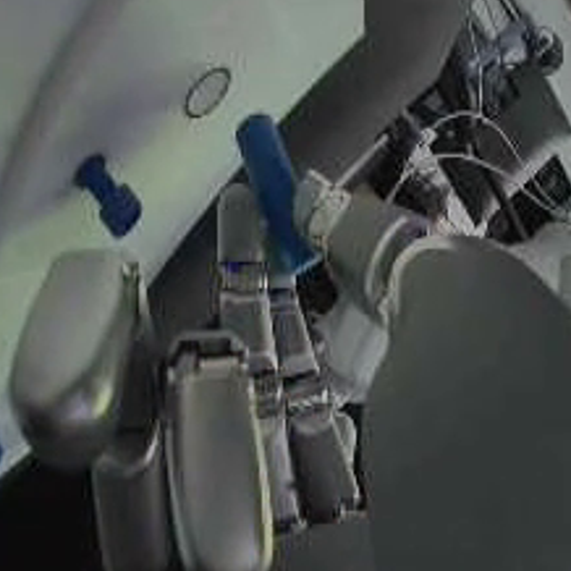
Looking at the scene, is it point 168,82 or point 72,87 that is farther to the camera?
point 168,82

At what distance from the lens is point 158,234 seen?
0.703 ft

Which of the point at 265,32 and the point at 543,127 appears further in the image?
the point at 543,127

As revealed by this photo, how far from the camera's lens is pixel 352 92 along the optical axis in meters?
0.301

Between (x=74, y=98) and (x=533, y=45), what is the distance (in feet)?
5.333

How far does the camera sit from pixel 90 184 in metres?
0.111

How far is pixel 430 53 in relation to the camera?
376mm

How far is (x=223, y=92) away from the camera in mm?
148

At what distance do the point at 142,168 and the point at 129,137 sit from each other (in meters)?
0.024

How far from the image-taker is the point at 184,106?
0.434ft

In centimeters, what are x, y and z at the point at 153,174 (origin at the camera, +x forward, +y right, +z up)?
(15.3, -6.0, 4.0)

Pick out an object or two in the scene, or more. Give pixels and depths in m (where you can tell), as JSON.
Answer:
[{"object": "small blue cylinder", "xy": [278, 187]}, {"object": "small blue peg", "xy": [100, 187], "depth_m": 0.111}]

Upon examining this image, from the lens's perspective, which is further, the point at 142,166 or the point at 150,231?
the point at 150,231

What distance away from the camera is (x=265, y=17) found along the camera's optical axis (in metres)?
0.129

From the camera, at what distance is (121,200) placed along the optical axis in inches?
4.39

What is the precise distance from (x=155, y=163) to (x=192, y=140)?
0.067 ft

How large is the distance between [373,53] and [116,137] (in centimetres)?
21.5

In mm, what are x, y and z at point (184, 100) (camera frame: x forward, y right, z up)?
(130, -41, 57)
